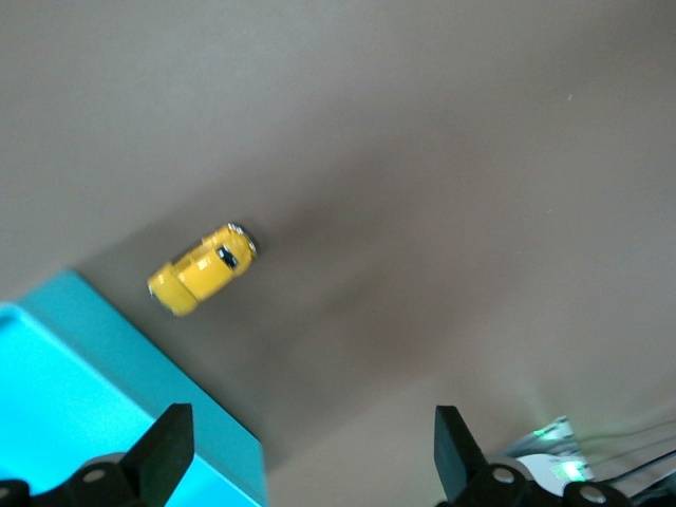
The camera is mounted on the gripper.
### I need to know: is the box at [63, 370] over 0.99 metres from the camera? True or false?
False.

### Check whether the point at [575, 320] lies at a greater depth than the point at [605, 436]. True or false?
False.

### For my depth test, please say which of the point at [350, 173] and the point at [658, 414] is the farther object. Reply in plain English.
That would be the point at [658, 414].

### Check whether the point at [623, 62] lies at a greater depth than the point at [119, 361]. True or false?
True.

